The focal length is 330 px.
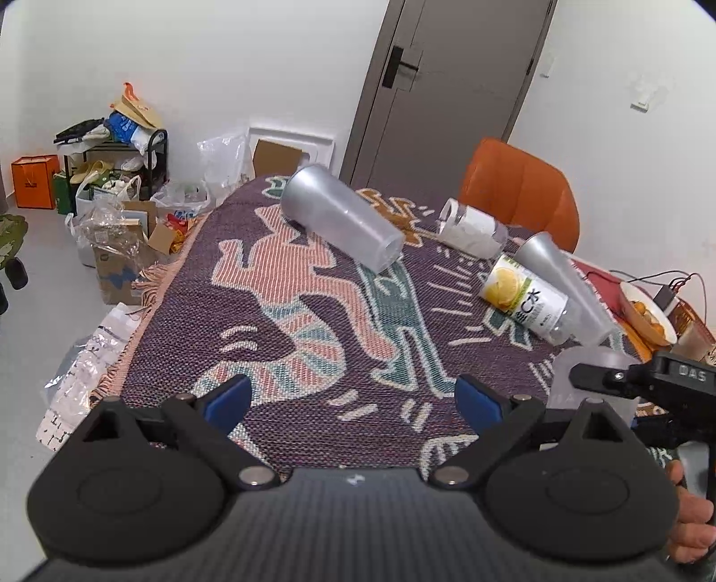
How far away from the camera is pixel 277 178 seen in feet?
1.775

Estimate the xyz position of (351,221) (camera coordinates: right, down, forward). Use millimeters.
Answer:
(-4, -88, 377)

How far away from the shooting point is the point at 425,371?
0.969ft

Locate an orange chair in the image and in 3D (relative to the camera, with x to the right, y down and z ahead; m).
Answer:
(519,188), at (0.505, -0.337, 0.893)

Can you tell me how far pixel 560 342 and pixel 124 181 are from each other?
67.86 inches

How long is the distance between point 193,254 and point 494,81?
1.839 metres

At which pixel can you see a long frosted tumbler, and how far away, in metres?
(341,224), 0.381 metres

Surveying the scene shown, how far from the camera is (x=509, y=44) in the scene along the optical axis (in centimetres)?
127.3

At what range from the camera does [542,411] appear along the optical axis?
0.084 m

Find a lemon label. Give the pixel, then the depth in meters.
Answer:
(522, 294), 0.362 meters

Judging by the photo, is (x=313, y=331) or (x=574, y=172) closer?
(x=313, y=331)

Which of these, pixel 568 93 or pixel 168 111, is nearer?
pixel 568 93

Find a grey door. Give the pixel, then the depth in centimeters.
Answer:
[447,89], 146.6 centimeters

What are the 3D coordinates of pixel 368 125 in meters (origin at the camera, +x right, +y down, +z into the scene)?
(0.071, -0.910, 1.581)

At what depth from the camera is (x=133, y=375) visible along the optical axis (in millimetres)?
215

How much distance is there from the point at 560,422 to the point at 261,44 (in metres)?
1.810

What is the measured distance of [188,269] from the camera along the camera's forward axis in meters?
0.320

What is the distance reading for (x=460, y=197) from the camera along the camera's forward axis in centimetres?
80.7

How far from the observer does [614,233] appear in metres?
0.961

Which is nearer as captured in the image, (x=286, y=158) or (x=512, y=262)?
(x=512, y=262)

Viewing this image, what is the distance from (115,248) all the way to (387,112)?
4.657 ft

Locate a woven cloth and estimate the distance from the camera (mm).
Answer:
(403, 331), 327 mm

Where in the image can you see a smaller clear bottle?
(470, 228)
